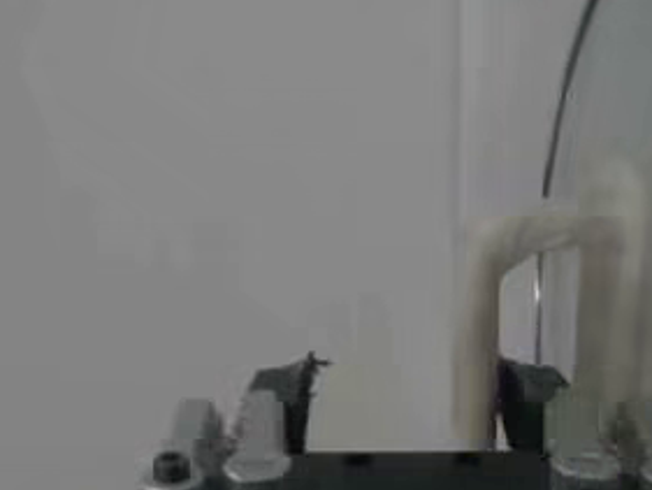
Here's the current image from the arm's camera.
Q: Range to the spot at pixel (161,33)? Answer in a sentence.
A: The distance between the lens and the spot at pixel (161,33) is 51.0 centimetres.
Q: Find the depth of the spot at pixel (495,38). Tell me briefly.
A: The spot at pixel (495,38) sits 43.9 centimetres from the camera.
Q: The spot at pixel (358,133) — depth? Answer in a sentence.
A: From the viewpoint of this photo, the spot at pixel (358,133) is 53.6 centimetres away.
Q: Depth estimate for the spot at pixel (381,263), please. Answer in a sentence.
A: From where the picture was taken, the spot at pixel (381,263) is about 54.8 centimetres away.
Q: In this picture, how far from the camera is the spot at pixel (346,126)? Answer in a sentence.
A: The range from the camera to the spot at pixel (346,126) is 53.4 centimetres.
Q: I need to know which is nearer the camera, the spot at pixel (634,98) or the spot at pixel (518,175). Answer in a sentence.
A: Measured from the camera, the closer of the spot at pixel (634,98) and the spot at pixel (518,175) is the spot at pixel (634,98).
